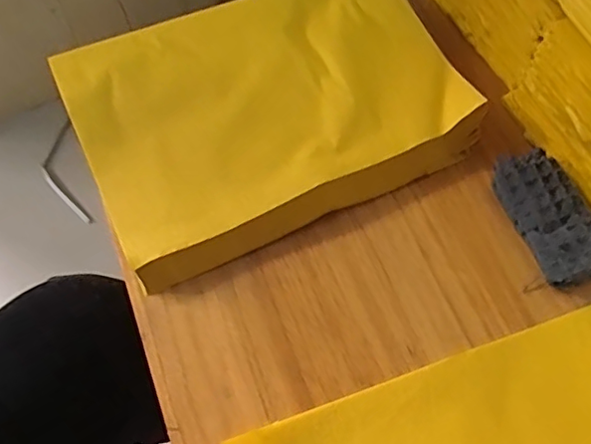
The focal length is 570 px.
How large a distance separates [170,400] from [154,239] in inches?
4.46

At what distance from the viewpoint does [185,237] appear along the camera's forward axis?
0.415m

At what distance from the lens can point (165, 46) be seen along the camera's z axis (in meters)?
0.491

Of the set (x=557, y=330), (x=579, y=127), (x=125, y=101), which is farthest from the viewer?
(x=125, y=101)

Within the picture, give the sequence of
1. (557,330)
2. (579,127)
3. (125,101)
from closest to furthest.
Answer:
1. (557,330)
2. (579,127)
3. (125,101)

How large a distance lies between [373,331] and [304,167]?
0.437 ft

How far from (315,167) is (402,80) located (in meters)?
0.115

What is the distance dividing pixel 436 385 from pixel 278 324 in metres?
0.119

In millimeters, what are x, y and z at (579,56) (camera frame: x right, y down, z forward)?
(207, -119, 411)

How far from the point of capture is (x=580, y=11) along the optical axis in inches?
15.94

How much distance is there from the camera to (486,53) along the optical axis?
1.695ft

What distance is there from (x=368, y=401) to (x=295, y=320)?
7.8 cm

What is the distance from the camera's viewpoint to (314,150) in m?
0.441

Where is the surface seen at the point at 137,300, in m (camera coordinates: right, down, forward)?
(-0.114, 0.059, 0.419)

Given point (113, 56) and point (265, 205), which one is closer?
point (265, 205)

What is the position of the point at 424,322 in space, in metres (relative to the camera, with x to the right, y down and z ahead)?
(0.094, 0.073, 0.399)

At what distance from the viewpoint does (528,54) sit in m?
0.457

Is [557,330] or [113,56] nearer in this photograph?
[557,330]

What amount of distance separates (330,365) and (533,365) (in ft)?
0.455

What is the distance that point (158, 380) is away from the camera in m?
0.387

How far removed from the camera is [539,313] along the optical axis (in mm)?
399

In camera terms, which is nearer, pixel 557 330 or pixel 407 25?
pixel 557 330

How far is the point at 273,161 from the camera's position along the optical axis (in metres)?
0.447
